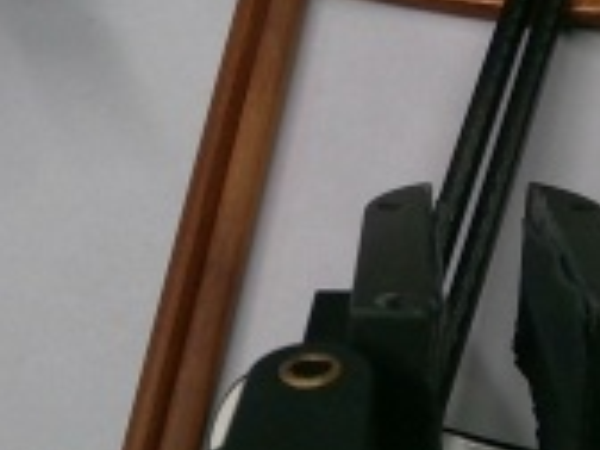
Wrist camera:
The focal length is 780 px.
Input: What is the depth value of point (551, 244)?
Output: Approximately 7.9 centimetres.
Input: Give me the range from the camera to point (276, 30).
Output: Depth: 16.8 centimetres.
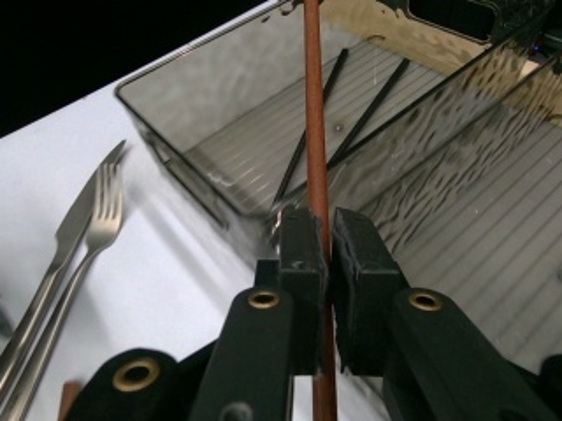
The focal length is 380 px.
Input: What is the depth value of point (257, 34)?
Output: Approximately 29.7 centimetres.
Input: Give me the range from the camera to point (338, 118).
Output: Depth: 31.5 centimetres.
